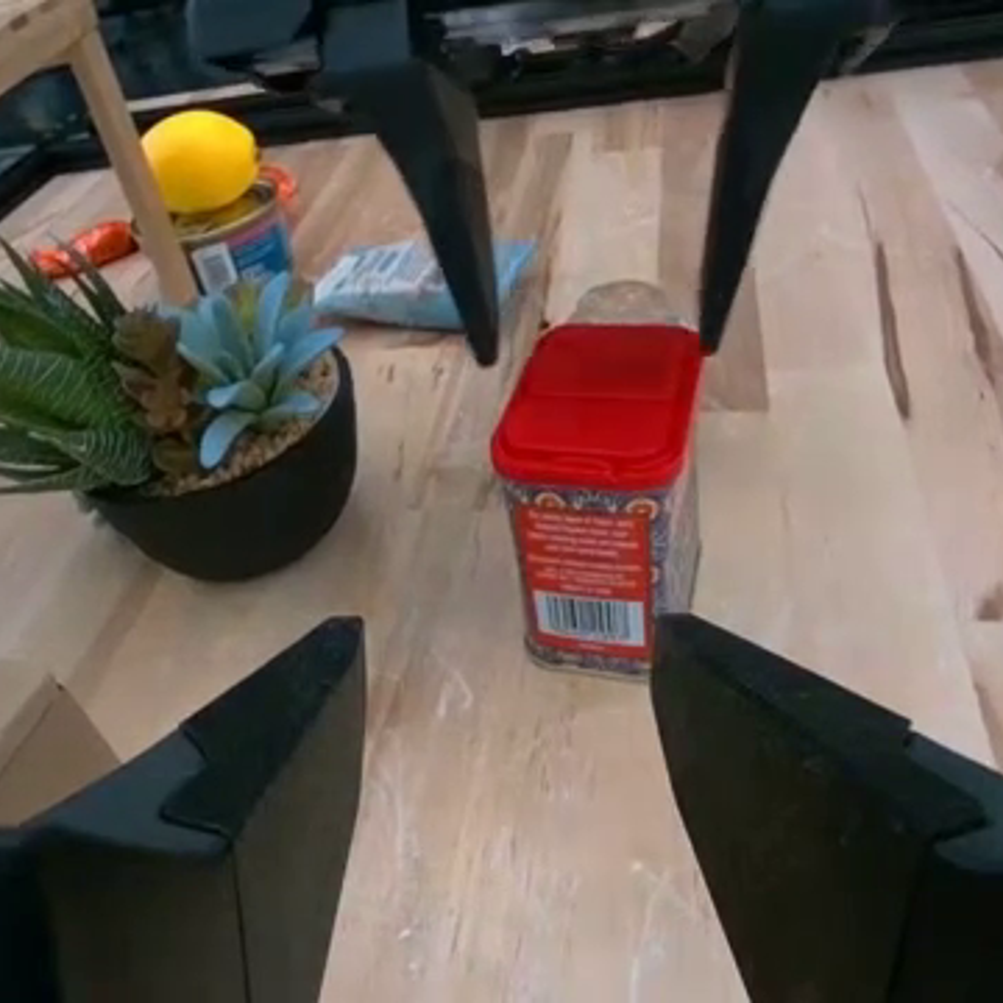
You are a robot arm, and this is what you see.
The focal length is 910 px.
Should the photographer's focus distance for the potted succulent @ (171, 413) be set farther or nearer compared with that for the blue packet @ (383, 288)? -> nearer
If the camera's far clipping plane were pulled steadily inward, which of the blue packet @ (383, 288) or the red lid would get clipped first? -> the blue packet
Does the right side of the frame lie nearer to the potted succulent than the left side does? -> no
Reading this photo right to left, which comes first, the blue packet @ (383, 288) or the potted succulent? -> the blue packet
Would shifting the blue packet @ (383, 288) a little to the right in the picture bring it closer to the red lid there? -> yes
